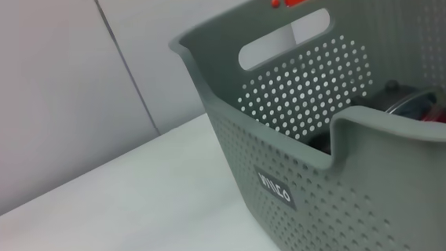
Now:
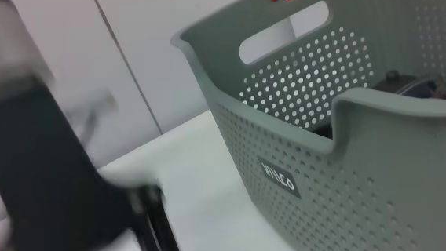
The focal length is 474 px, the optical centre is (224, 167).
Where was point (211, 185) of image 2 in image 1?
[207, 190]
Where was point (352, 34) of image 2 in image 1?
[352, 42]
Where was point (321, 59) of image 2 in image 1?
[321, 66]
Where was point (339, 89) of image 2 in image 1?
[338, 97]
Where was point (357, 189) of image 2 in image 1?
[354, 206]
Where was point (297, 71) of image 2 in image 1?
[297, 78]
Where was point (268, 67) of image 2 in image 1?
[268, 73]
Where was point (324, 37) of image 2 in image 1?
[325, 44]
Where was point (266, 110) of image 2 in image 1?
[264, 116]
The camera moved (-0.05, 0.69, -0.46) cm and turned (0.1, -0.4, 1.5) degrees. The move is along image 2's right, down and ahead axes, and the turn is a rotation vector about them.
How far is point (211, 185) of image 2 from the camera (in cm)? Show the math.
In image 1: (207, 190)
Lens distortion: small
Corrected for the turn = (207, 190) rotated by (-0.1, 0.4, -1.5) degrees = (211, 191)
Disparity in y = 191 − 185 = 6 px, too small to triangulate
Estimated depth ≈ 57.9 cm
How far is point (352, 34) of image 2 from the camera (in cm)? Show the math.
In image 1: (352, 42)
Lens distortion: small
Corrected for the turn = (352, 42) rotated by (-0.1, 0.4, -1.5) degrees = (352, 39)
Disparity in y = 39 − 34 = 5 px, too small to triangulate
Estimated depth ≈ 51.9 cm
